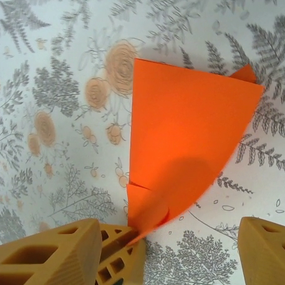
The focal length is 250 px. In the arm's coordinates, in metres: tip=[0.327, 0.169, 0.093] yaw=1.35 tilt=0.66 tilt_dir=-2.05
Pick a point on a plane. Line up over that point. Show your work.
Plane: pixel (180, 135)
Going straight down, the gripper lands at: (244, 165)
Error right in the picture: about -0.042 m
Error up in the picture: about 0.015 m
Picture right, in the arm's axes = (cos(yaw), sin(yaw)) = (cos(1.35), sin(1.35)) = (0.219, 0.976)
Picture up, in the arm's axes = (-sin(yaw), cos(yaw)) = (-0.976, 0.219)
Move = error right * picture right + error up * picture up = -0.042 * (0.219, 0.976) + 0.015 * (-0.976, 0.219) = (-0.024, -0.038) m
Target = tip + move = (0.327, 0.169) + (-0.024, -0.038) = (0.303, 0.131) m
Length of the move = sqrt((-0.024)^2 + (-0.038)^2) = 0.045 m
Lined up to begin with (within 0.02 m)? 0.045 >= 0.02, so no
